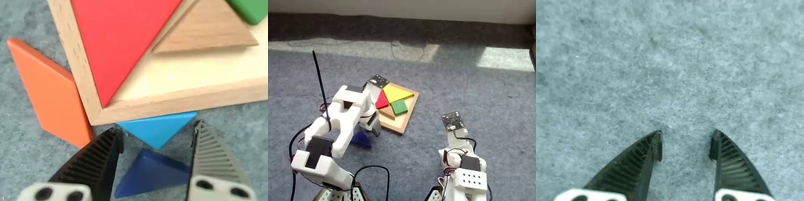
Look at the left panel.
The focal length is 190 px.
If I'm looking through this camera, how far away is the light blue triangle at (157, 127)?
~11.0 cm.
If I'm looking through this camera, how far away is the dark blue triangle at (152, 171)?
~12.5 cm.
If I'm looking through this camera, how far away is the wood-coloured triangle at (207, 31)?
~8.5 cm.
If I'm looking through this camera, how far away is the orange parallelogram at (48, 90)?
~9.7 cm.
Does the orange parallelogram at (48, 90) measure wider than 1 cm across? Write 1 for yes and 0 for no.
1
